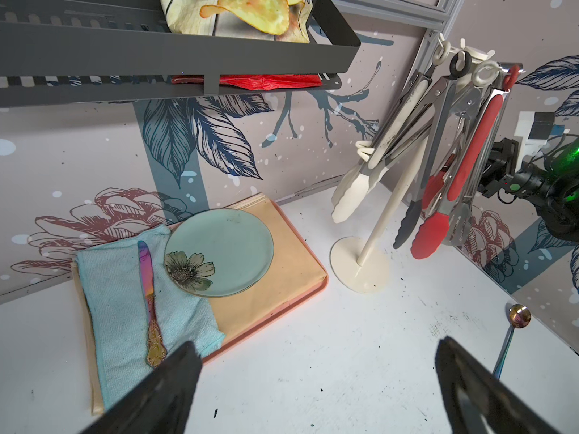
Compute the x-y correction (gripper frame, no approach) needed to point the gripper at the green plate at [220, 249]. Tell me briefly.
You'd move 18.7 cm left and 19.5 cm down.
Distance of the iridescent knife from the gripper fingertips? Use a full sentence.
From the fingertips, the distance to the iridescent knife comes to 37.7 cm.
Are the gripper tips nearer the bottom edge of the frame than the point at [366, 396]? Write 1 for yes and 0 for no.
0.
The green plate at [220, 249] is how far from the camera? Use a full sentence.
From where the picture was taken, the green plate is about 48.9 cm away.
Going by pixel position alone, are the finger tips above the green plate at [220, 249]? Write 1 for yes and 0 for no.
0.
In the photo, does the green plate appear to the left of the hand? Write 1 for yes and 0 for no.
1
